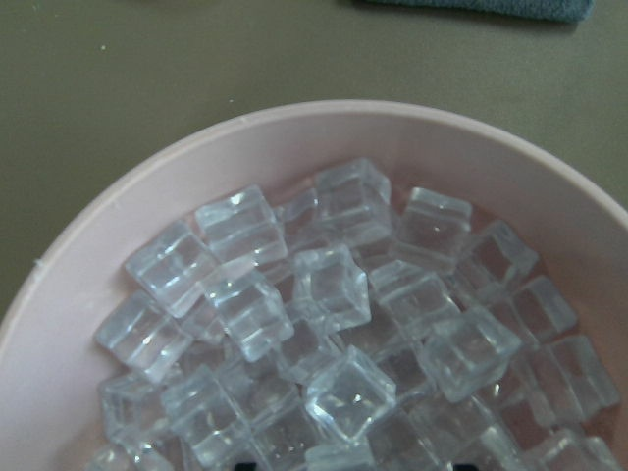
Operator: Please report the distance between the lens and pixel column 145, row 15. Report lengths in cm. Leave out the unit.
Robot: 24.1
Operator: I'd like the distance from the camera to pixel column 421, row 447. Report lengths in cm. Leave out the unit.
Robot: 15.7
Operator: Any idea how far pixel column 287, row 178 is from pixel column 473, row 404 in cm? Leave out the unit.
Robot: 10.2
